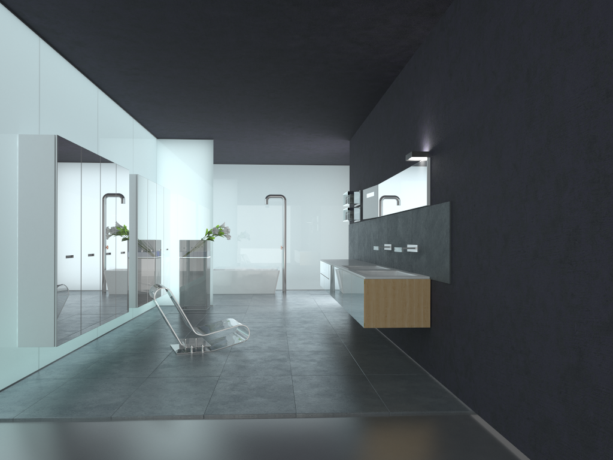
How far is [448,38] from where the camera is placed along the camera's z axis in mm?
5273

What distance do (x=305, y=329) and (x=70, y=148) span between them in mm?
4664

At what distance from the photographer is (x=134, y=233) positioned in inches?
346

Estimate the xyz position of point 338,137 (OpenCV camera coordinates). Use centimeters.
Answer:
(71, -232, 1184)

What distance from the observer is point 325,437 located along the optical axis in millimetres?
4022

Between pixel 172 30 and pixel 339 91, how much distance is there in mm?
3103

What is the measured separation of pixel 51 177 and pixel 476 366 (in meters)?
4.57

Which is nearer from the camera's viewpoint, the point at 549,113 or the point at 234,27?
the point at 549,113

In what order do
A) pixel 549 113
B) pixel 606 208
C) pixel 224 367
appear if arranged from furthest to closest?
pixel 224 367 → pixel 549 113 → pixel 606 208

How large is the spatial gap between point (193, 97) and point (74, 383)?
4.93 meters

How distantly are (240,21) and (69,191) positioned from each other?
2.63 m

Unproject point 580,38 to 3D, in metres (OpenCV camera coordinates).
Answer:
(1.54, -1.14, 2.98)

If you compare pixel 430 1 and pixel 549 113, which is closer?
pixel 549 113

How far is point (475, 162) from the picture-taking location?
4552 millimetres

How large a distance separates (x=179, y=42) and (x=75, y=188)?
2077 mm

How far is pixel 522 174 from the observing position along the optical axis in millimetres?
3672

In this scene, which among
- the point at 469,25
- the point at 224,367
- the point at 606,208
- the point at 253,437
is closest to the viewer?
the point at 606,208

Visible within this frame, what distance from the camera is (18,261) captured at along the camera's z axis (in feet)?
18.1

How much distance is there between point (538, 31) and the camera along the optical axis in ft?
11.4

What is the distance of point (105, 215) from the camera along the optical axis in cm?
713

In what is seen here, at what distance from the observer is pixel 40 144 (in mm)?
5528

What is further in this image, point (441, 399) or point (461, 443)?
point (441, 399)

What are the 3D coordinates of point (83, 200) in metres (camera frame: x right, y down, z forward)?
(-2.65, -0.49, 6.30)
